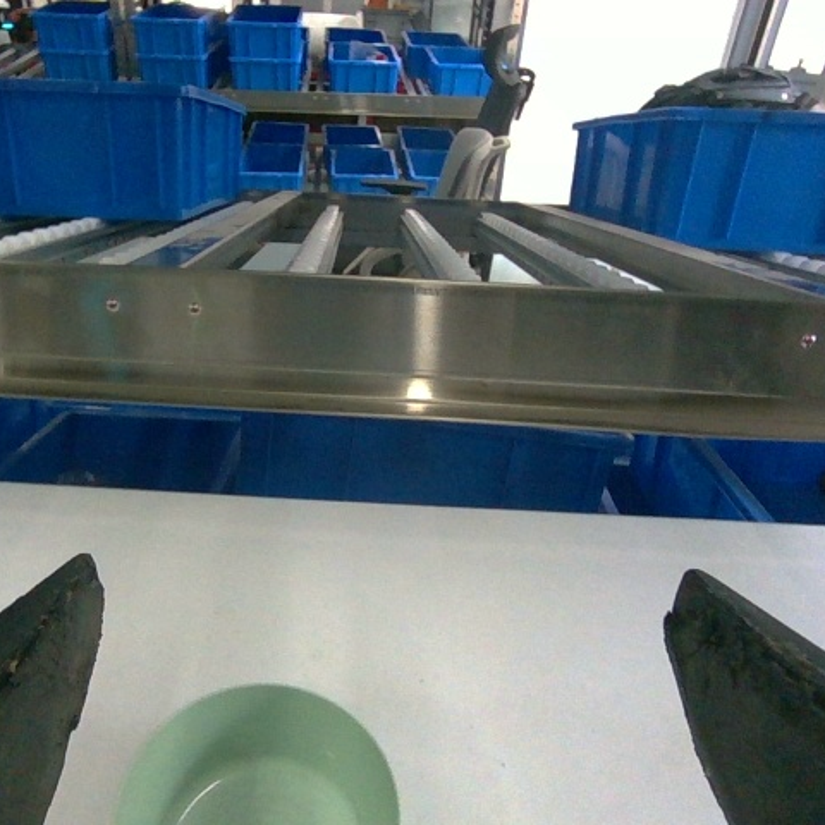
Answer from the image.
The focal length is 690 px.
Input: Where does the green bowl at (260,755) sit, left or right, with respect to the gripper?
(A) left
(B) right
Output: A
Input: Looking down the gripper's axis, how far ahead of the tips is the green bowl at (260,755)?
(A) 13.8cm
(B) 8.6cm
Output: A
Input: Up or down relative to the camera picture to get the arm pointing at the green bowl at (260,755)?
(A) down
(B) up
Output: A
